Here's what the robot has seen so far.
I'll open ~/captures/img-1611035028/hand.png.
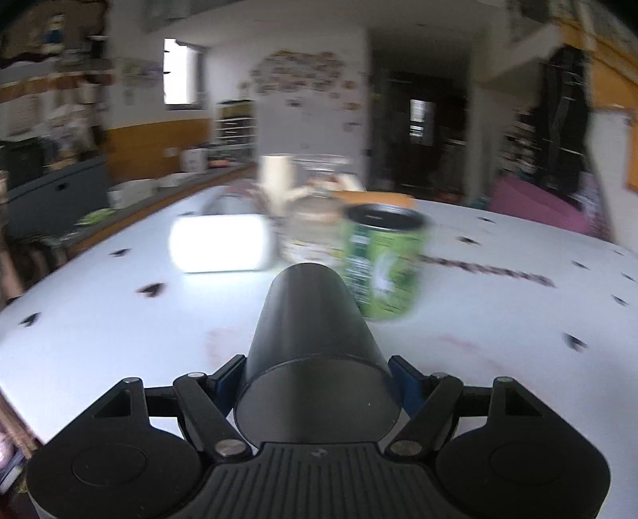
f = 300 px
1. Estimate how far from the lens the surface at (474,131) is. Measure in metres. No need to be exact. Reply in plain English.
Maybe 2.2 m.
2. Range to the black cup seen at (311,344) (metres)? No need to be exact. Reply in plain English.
About 0.1 m.
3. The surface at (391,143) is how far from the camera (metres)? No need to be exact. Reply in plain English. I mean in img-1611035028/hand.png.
I'd estimate 3.8 m.
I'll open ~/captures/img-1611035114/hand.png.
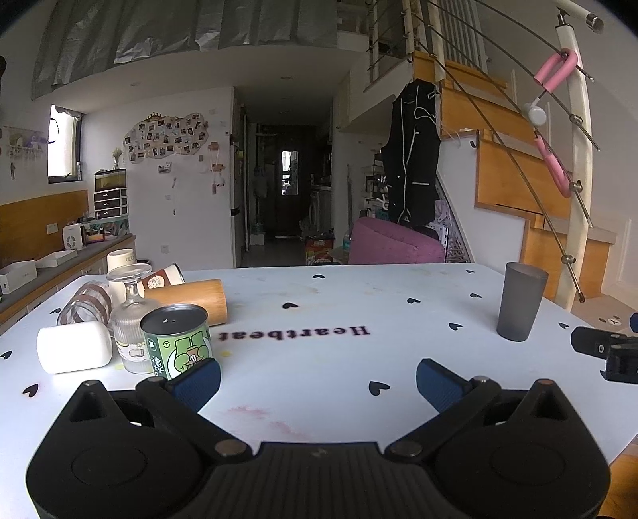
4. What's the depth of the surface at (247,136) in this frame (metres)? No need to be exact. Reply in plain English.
About 3.6 m.
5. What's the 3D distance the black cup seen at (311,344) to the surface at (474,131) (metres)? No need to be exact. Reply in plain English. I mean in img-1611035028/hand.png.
They're about 3.0 m apart.
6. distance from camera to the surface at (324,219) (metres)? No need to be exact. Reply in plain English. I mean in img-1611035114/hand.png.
3.6 m.
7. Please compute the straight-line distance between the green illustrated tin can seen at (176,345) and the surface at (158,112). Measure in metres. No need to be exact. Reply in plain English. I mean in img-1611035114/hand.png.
3.1 m or so.
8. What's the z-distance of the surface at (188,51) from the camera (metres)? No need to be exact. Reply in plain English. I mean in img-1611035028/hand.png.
Looks like 2.1 m.
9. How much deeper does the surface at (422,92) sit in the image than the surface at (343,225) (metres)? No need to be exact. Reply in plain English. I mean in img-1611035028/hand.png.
by 3.2 m
